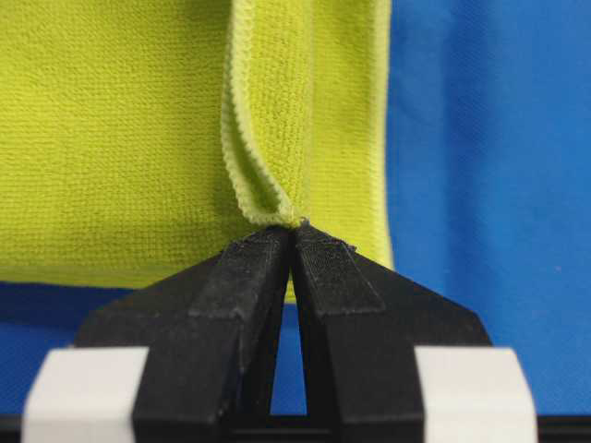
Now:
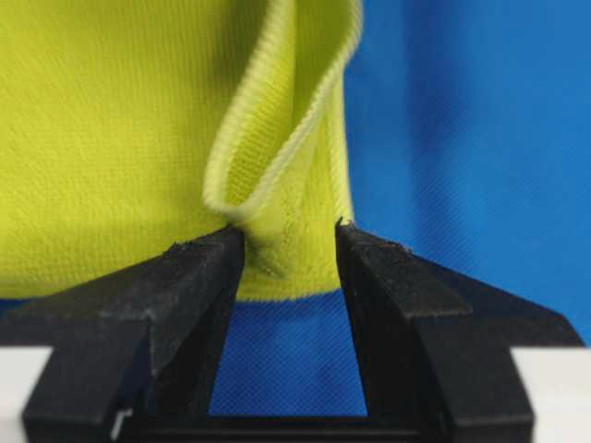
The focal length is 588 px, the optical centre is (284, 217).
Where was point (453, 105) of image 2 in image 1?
[472, 126]
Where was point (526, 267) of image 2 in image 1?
[535, 275]
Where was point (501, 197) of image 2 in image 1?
[514, 210]
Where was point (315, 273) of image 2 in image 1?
hidden
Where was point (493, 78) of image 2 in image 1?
[508, 104]
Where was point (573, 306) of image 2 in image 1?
[577, 313]
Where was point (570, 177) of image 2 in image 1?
[576, 195]
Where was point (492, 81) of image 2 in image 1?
[507, 106]
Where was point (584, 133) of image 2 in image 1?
out of view
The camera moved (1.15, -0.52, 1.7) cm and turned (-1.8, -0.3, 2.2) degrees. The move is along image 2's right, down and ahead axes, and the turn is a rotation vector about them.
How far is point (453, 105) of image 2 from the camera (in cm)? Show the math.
In image 1: (472, 126)
Lens distortion: small
Corrected for the turn = (472, 126) rotated by (1.8, 0.3, -2.2) degrees = (472, 100)
Shift in x = 472 − 453 = 19 px
Pixels from centre = 472 − 284 = 188 px
Depth = (focal length × move right − pixels from centre × move ahead) ÷ shift = (588 × 1.15 − 188 × 1.7) ÷ 19 = (676.2 − 319.6) ÷ 19 = 356.6 ÷ 19 = 18.8 cm
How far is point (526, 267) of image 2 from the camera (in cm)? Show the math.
In image 1: (535, 275)
Lens distortion: small
Corrected for the turn = (535, 275) rotated by (1.8, 0.3, -2.2) degrees = (540, 247)
Shift in y = 247 − 267 = -20 px
Pixels from centre = 247 − 217 = 30 px
Depth = (focal length × move down − pixels from centre × move ahead) ÷ shift = (588 × (-0.52) − 30 × 1.7) ÷ (-20) = (-305.76 − 51) ÷ (-20) = -356.76 ÷ (-20) = 17.8 cm
